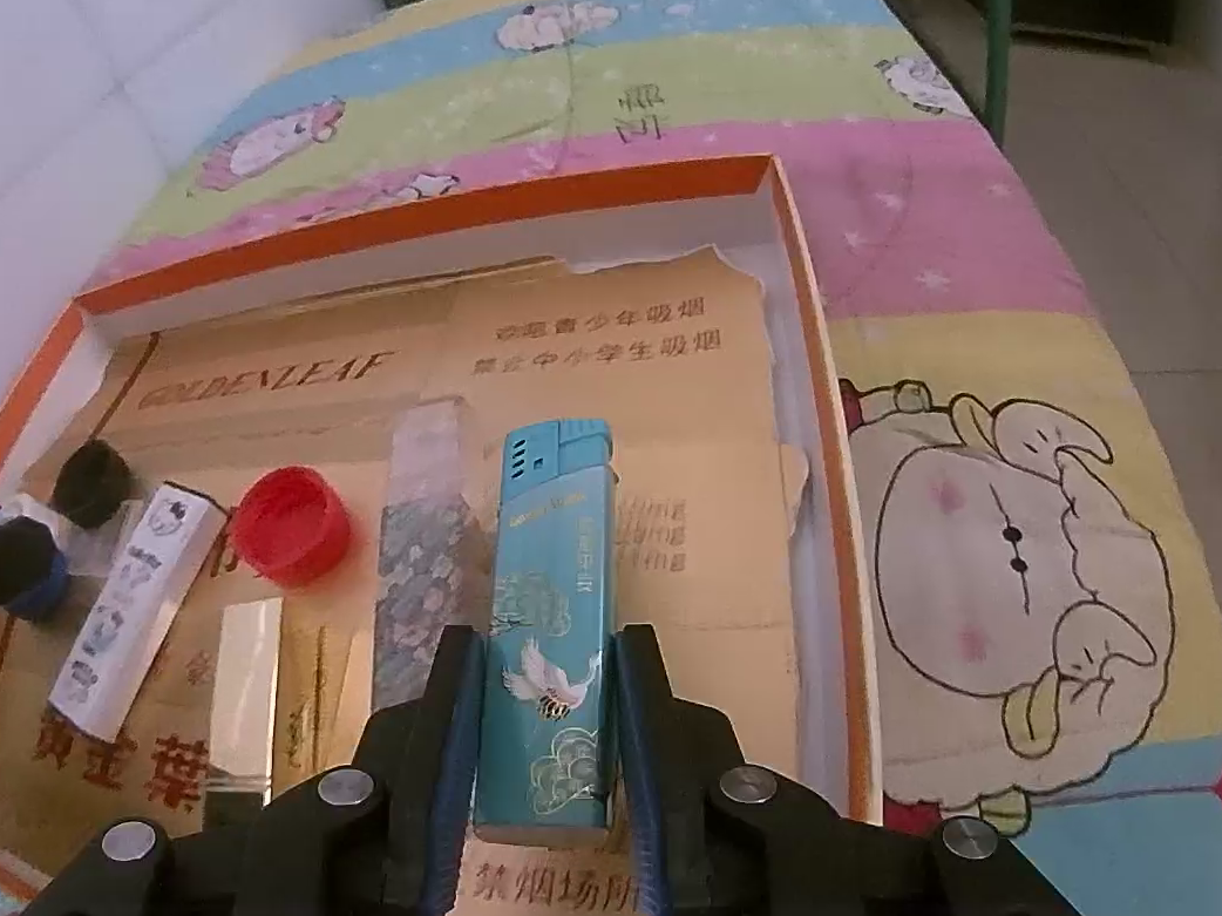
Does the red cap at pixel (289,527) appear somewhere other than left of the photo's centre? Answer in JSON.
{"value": "no"}
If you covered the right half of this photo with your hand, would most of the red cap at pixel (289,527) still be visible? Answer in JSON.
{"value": "yes"}
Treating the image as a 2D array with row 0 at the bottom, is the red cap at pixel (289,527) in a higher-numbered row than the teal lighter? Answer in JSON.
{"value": "yes"}
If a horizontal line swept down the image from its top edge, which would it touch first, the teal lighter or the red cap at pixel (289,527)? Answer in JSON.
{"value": "the red cap"}
